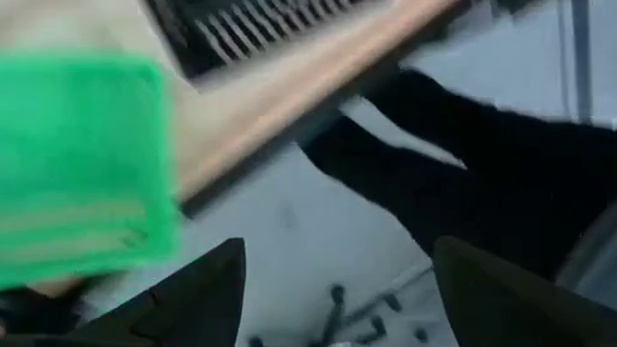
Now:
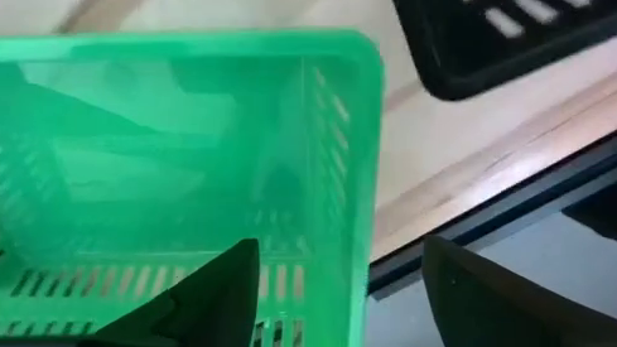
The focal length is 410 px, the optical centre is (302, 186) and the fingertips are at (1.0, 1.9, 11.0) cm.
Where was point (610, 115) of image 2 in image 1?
[304, 92]
